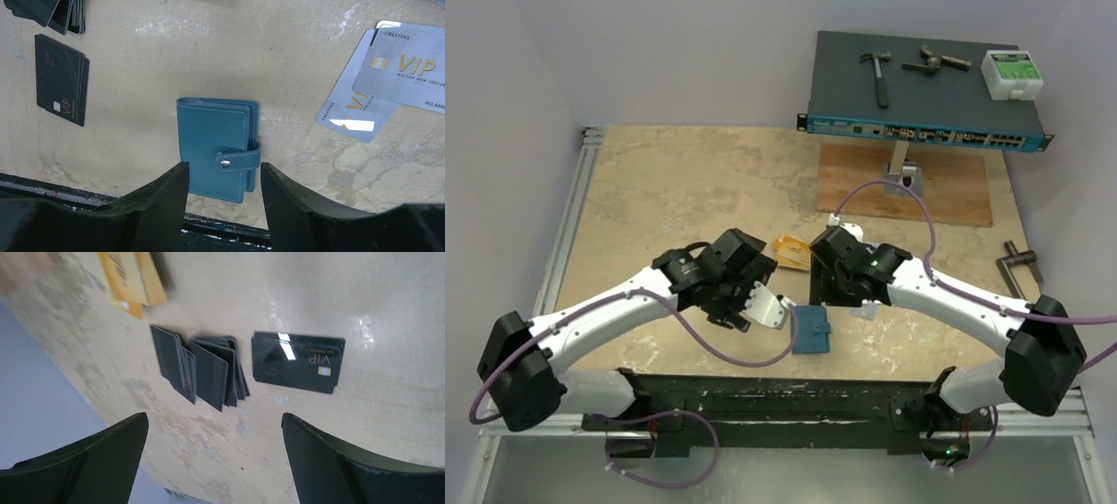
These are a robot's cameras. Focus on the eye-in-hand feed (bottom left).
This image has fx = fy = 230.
Prompt: How far would the fingers have to move in a straight line to touch the black credit cards @ x=298, y=361? A rough figure will do.
Response: 12 cm.

